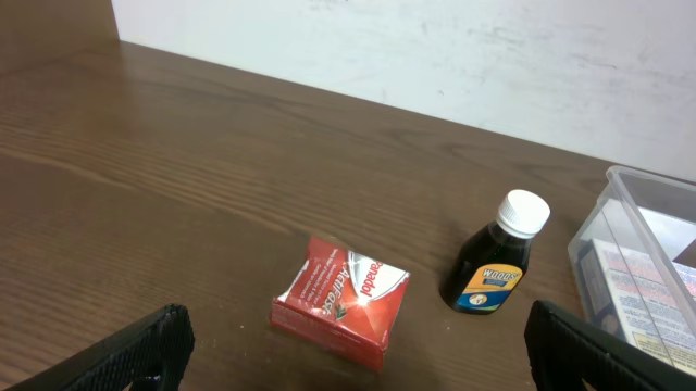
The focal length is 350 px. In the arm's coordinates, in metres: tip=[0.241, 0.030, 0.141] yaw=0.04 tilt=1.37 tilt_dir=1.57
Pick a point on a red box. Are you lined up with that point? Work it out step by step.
Red box: at (337, 307)
Where the gripper would land if lowered vertically: below the picture
Offset right in the picture ≈ 0.015 m
Offset up in the picture ≈ 0.090 m
Picture right, in the arm's axes = (cos(yaw), sin(yaw)) = (cos(0.04), sin(0.04)) = (0.999, 0.040)
Picture up, in the arm's axes = (-sin(yaw), cos(yaw)) = (-0.040, 0.999)
Move = offset right · picture right + offset up · picture up = 0.015 · (0.999, 0.040) + 0.090 · (-0.040, 0.999) = (0.011, 0.091) m
New position = tip + move = (0.241, 0.030) + (0.011, 0.091) = (0.252, 0.121) m
Distance to move = √(0.011² + 0.091²) = 0.092 m
Lined up (within 0.02 m)? 0.092 ≥ 0.02, so no
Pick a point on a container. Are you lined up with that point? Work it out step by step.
Container: at (632, 248)
Where the gripper would land if lowered vertically: below the picture
Offset right in the picture ≈ 0.253 m
Offset up in the picture ≈ 0.149 m
Picture right, in the arm's axes = (cos(yaw), sin(yaw)) = (cos(0.04), sin(0.04)) = (0.999, 0.040)
Picture up, in the arm's axes = (-sin(yaw), cos(yaw)) = (-0.040, 0.999)
Move = offset right · picture right + offset up · picture up = 0.253 · (0.999, 0.040) + 0.149 · (-0.040, 0.999) = (0.247, 0.159) m
New position = tip + move = (0.241, 0.030) + (0.247, 0.159) = (0.488, 0.189) m
Distance to move = √(0.247² + 0.159²) = 0.294 m
Lined up (within 0.02 m)? 0.294 ≥ 0.02, so no
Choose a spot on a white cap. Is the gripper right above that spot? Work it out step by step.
White cap: at (523, 211)
Where the gripper would land if lowered vertically: below the picture
Offset right in the picture ≈ 0.125 m
Offset up in the picture ≈ 0.124 m
Picture right, in the arm's axes = (cos(yaw), sin(yaw)) = (cos(0.04), sin(0.04)) = (0.999, 0.040)
Picture up, in the arm's axes = (-sin(yaw), cos(yaw)) = (-0.040, 0.999)
Move = offset right · picture right + offset up · picture up = 0.125 · (0.999, 0.040) + 0.124 · (-0.040, 0.999) = (0.120, 0.129) m
New position = tip + move = (0.241, 0.030) + (0.120, 0.129) = (0.361, 0.159) m
Distance to move = √(0.120² + 0.129²) = 0.176 m
Lined up (within 0.02 m)? 0.176 ≥ 0.02, so no
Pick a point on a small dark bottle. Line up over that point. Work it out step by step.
Small dark bottle: at (489, 269)
Where the gripper would land if lowered vertically: below the picture
Offset right in the picture ≈ 0.124 m
Offset up in the picture ≈ 0.119 m
Picture right, in the arm's axes = (cos(yaw), sin(yaw)) = (cos(0.04), sin(0.04)) = (0.999, 0.040)
Picture up, in the arm's axes = (-sin(yaw), cos(yaw)) = (-0.040, 0.999)
Move = offset right · picture right + offset up · picture up = 0.124 · (0.999, 0.040) + 0.119 · (-0.040, 0.999) = (0.119, 0.124) m
New position = tip + move = (0.241, 0.030) + (0.119, 0.124) = (0.360, 0.154) m
Distance to move = √(0.119² + 0.124²) = 0.172 m
Lined up to begin with (within 0.02 m)? 0.172 ≥ 0.02, so no
